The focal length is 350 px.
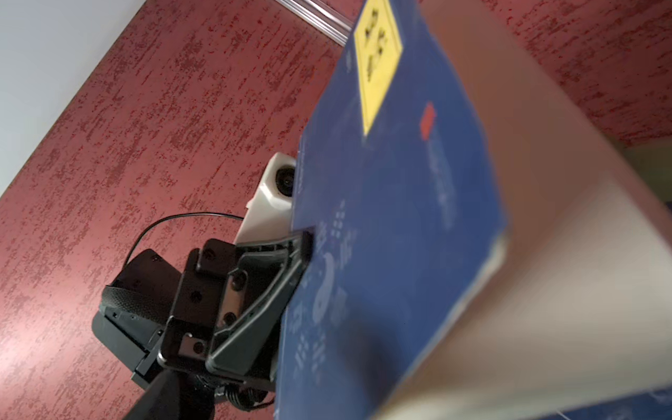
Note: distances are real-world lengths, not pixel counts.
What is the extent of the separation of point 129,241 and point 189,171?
160mm

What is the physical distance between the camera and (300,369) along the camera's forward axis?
120 millimetres

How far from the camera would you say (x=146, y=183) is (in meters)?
0.613

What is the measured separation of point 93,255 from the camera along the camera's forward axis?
0.590 meters

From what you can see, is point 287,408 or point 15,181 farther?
point 15,181

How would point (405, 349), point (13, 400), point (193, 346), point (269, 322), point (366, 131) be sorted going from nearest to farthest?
1. point (405, 349)
2. point (366, 131)
3. point (269, 322)
4. point (193, 346)
5. point (13, 400)

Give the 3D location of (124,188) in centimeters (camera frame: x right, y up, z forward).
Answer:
(-39.2, 3.7, 60.6)

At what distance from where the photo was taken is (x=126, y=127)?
61.2cm

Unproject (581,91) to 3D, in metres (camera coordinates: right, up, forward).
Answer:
(0.340, 0.159, 0.545)

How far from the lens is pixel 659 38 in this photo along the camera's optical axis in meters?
0.426

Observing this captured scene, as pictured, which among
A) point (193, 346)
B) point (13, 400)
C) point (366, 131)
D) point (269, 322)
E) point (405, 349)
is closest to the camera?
point (405, 349)

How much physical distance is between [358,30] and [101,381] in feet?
2.261

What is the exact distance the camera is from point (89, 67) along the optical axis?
61.0 centimetres

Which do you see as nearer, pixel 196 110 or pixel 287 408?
pixel 287 408

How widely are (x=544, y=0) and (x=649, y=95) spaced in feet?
0.598

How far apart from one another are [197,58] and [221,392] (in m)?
0.603

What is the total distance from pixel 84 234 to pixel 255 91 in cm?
40.0

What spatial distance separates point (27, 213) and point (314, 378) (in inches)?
28.49

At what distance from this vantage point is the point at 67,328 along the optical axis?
0.577m

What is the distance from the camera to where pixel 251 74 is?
660mm

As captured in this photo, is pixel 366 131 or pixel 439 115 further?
pixel 366 131

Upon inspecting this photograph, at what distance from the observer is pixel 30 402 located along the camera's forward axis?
22.05 inches

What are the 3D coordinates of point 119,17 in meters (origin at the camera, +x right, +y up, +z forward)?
(-0.424, 0.353, 0.626)
